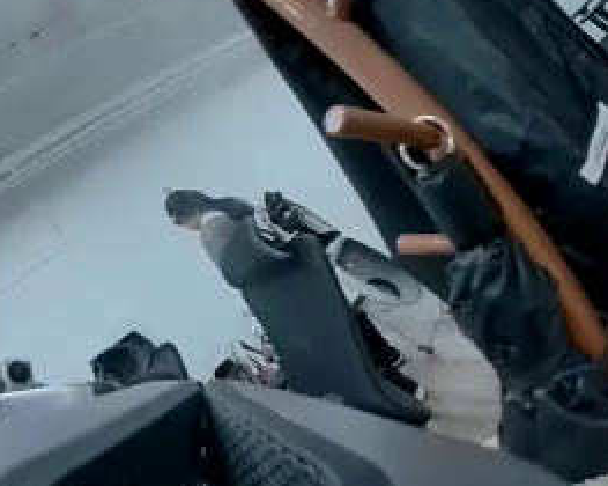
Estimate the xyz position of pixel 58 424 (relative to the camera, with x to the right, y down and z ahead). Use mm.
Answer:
(-54, 44, 63)

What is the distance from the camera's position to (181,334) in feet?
9.274

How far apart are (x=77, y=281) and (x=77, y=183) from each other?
0.929m

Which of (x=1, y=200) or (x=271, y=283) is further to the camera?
(x=1, y=200)

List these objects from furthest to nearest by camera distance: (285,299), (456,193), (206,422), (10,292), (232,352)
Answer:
(10,292), (232,352), (285,299), (456,193), (206,422)

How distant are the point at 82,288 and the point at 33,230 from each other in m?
0.719

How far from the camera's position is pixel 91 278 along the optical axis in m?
2.644

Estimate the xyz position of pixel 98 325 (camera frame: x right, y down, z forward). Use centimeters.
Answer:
(-169.9, 73.2, 258.4)

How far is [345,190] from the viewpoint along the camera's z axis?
3.785 metres

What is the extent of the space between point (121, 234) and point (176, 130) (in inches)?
48.09

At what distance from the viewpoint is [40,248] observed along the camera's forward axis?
2509 millimetres

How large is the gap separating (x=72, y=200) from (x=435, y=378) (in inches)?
122.27

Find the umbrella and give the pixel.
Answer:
(553, 352)

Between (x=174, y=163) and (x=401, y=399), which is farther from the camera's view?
(x=174, y=163)

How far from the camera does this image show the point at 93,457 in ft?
0.184

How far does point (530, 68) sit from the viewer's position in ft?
0.713

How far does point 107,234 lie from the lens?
2779 mm

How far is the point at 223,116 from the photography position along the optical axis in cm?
349.0
